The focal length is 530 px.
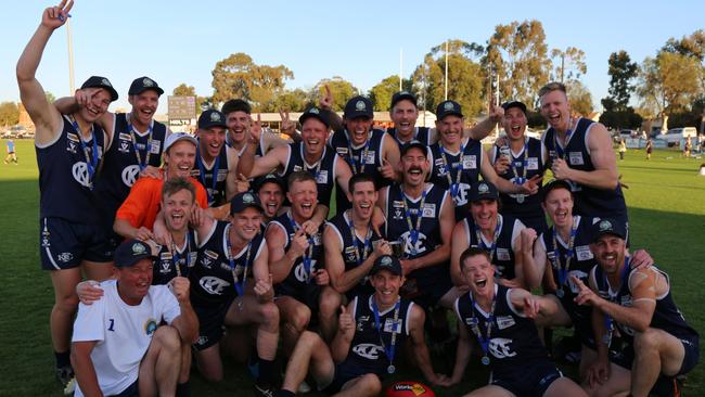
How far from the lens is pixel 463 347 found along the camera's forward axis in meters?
4.86

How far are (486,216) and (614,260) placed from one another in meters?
1.23

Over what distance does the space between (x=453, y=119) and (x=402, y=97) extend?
2.23 ft

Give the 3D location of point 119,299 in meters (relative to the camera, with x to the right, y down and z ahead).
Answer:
(-1.65, 0.72, 3.79)

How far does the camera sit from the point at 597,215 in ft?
18.5

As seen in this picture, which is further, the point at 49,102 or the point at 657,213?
the point at 657,213

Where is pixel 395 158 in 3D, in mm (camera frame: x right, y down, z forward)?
(493, -455, 6148)

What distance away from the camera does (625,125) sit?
7294 cm

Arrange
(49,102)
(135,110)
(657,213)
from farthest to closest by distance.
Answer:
1. (657,213)
2. (135,110)
3. (49,102)

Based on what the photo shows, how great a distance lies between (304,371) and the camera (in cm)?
438

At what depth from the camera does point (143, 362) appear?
12.8 ft

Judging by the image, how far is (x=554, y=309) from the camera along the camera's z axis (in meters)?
4.85

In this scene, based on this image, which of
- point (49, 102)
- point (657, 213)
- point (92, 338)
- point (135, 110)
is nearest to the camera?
point (92, 338)

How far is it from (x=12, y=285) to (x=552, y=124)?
772 cm

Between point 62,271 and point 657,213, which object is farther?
point 657,213

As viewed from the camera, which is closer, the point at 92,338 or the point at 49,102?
the point at 92,338

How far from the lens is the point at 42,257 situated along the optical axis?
4.70 m

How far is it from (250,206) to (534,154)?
325 centimetres

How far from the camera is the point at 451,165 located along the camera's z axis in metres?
5.98

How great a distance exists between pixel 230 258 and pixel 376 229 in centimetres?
146

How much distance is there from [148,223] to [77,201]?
25.8 inches

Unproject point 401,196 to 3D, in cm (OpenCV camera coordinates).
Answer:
(52, -2, 566)

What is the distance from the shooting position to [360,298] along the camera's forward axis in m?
4.79
